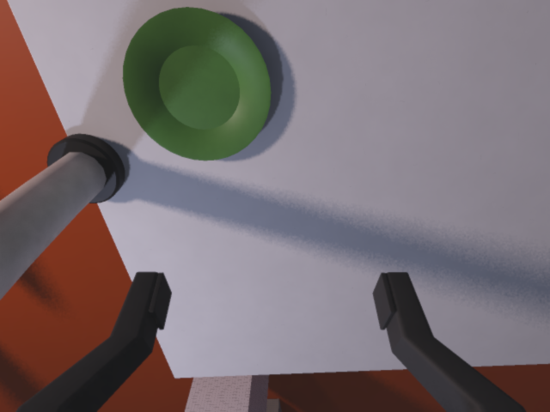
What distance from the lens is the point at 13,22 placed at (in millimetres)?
1039

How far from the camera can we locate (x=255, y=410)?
1319mm

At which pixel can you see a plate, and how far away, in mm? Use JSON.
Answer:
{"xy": [196, 83], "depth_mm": 388}

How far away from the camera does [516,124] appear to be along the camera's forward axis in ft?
1.309

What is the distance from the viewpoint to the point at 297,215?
1.556 ft

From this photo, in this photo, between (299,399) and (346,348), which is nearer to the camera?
(346,348)

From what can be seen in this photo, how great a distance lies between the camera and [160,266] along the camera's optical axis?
532 millimetres

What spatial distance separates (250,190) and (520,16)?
342 mm

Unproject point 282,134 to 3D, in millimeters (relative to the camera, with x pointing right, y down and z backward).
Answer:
(9, -86, -418)

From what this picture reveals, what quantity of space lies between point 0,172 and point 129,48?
1285 mm

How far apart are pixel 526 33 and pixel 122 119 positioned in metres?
0.449

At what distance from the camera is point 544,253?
1.602 feet

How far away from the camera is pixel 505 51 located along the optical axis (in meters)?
0.362

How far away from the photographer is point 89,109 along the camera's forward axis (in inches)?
16.26

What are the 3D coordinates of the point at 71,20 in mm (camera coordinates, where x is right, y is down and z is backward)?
(-214, -196, -365)

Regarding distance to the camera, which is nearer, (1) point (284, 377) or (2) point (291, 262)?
(2) point (291, 262)

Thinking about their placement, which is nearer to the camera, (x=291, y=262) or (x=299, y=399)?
(x=291, y=262)

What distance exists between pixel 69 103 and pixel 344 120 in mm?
325
